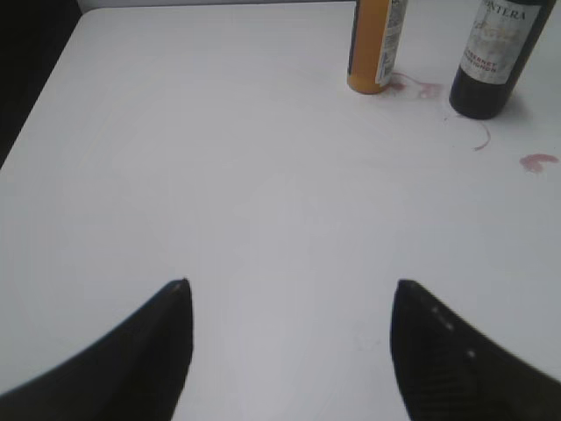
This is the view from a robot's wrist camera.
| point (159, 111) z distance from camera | 49 cm |
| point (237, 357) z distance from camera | 32 cm |
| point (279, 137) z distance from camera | 46 cm |
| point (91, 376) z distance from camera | 7 cm |
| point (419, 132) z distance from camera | 46 cm |
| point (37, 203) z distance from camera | 41 cm |
